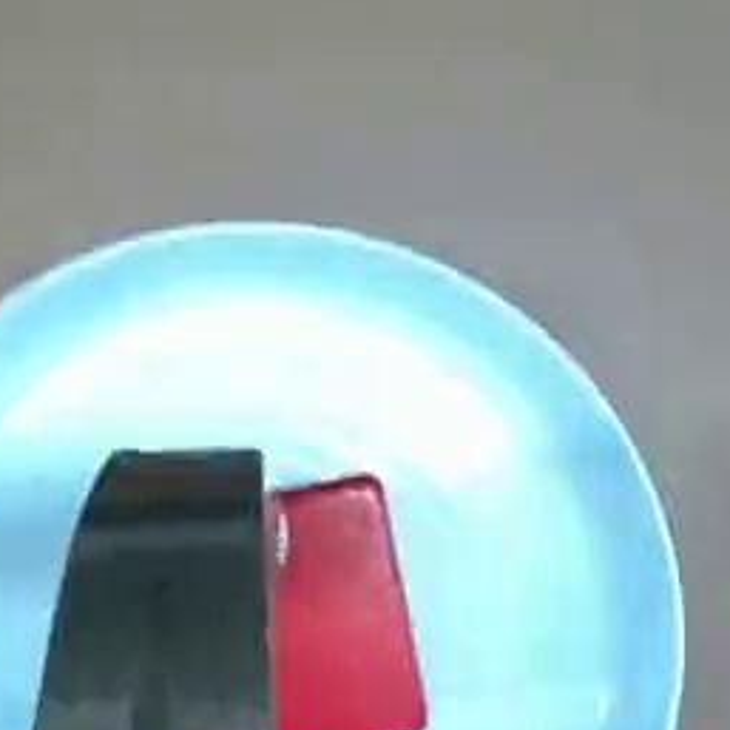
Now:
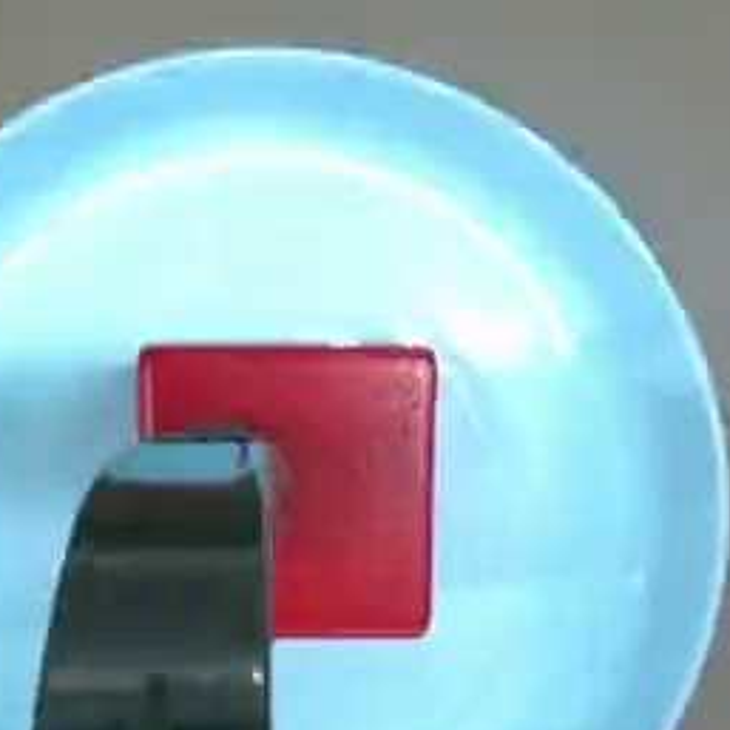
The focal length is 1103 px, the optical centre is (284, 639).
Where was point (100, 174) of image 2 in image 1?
[96, 326]
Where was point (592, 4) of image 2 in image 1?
[533, 170]
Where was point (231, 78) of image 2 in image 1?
[214, 241]
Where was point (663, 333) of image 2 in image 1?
[610, 457]
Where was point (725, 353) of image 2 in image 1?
[669, 472]
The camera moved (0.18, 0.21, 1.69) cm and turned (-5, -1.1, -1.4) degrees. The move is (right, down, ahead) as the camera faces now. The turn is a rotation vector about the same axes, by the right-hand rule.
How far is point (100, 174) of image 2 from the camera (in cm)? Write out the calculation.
In image 1: (96, 326)
Lens distortion: small
With the camera's turn undone = (96, 326) rotated by (5, 1.1, 1.4) degrees = (122, 216)
Disparity in y = 216 - 174 = 42 px
Pixels from centre = 216 - 639 = -423 px
Depth = (focal length * move down - pixels from centre * move ahead) / disparity = (1103 * 0.21 - (-423) * 1.69) / 42 = (231.63 - (-714.87)) / 42 = 946.5 / 42 = 22.5 cm
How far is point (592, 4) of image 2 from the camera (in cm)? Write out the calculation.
In image 1: (533, 170)
Lens distortion: too large to triangulate
Depth: about 21.7 cm
